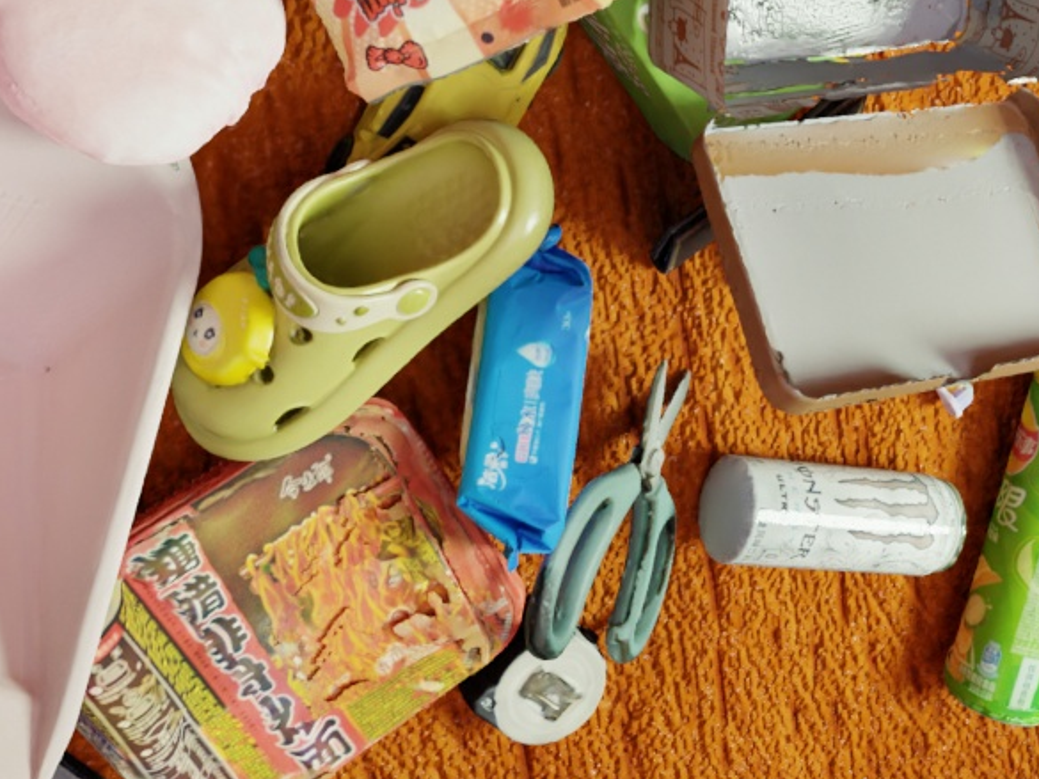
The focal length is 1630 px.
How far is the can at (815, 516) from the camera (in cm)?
89.9
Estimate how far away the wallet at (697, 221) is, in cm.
79.9
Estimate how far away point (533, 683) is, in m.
0.84
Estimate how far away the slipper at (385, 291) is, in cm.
67.4
